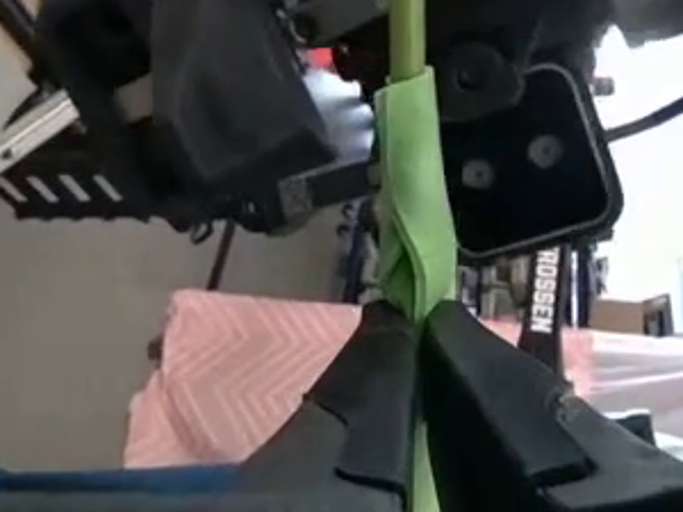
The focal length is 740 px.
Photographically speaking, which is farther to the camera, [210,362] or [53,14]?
[210,362]

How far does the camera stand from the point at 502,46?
17.4 cm

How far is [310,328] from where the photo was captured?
2.032m

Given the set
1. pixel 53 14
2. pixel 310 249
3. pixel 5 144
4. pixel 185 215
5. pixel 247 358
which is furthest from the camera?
pixel 310 249

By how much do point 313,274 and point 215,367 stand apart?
45.12 inches

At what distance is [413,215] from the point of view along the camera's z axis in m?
0.101

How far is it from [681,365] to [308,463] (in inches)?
84.83

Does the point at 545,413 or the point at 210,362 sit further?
the point at 210,362

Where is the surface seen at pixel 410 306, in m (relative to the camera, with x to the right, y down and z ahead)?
(0.009, 0.006, 0.098)

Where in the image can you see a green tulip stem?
(404,67)

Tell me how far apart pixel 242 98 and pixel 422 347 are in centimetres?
7.6

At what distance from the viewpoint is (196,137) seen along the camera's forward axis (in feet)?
0.416

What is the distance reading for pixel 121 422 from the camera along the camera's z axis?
1.923 metres

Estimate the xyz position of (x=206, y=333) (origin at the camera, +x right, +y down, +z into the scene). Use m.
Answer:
(-0.377, 0.213, 2.071)

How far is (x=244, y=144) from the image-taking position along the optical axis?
0.141 metres

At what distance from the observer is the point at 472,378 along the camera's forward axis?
0.254 ft

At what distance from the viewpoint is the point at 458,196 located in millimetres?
206

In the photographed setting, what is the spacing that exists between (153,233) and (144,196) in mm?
1875
